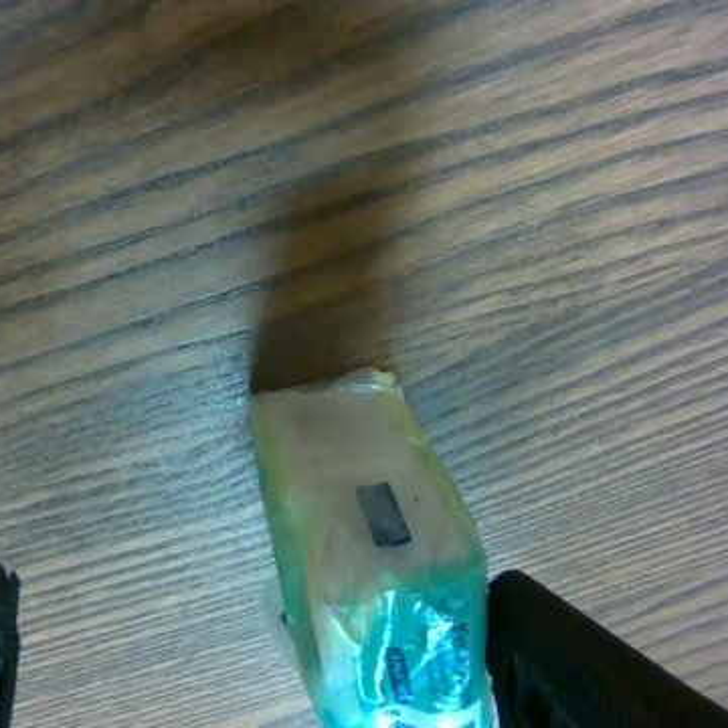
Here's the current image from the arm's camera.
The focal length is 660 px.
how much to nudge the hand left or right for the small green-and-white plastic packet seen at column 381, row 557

right: 15 mm

